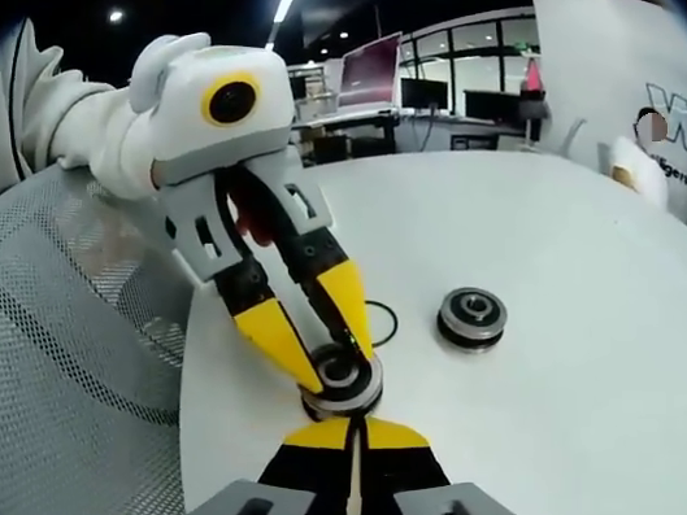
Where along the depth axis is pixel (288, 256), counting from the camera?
13.6 centimetres, roughly.

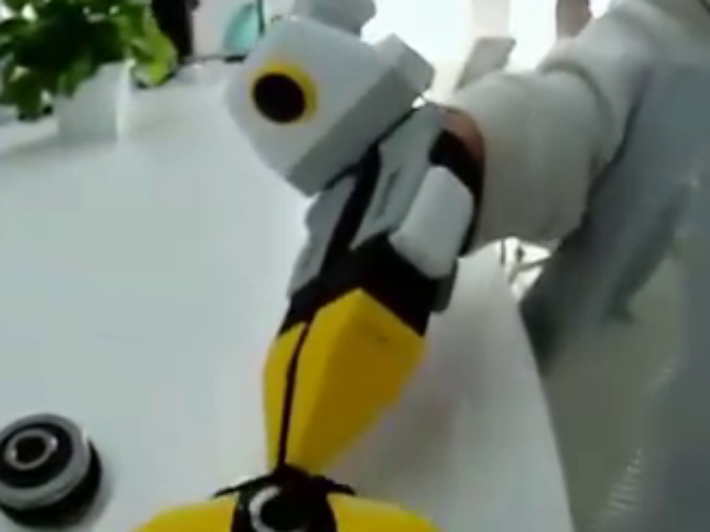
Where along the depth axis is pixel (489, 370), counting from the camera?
21.0 centimetres, roughly.

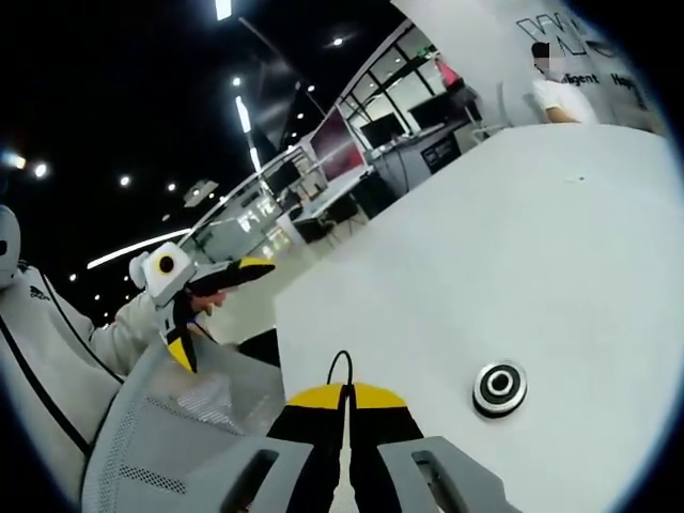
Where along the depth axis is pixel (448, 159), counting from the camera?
182.3 centimetres, roughly.

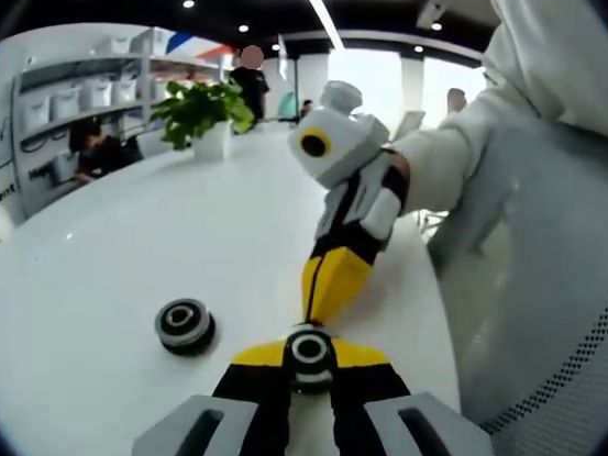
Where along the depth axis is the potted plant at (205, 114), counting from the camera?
62.1 centimetres, roughly.

